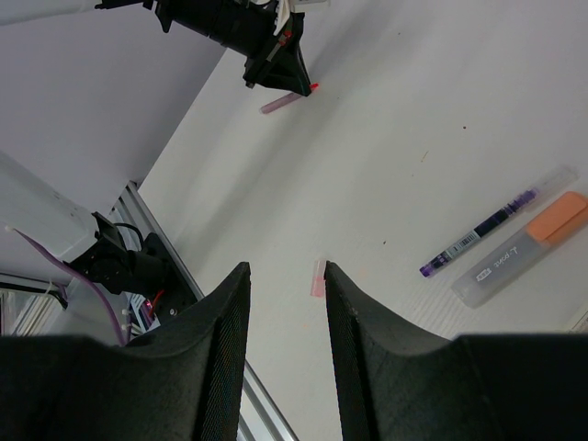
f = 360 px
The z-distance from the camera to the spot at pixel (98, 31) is 0.628m.
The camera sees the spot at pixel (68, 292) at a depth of 0.795m.
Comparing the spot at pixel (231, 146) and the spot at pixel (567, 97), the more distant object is the spot at pixel (231, 146).
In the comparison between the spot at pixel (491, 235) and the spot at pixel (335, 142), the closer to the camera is the spot at pixel (491, 235).
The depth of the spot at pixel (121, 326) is 0.605m.
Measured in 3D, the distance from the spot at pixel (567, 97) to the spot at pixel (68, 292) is 0.923m.
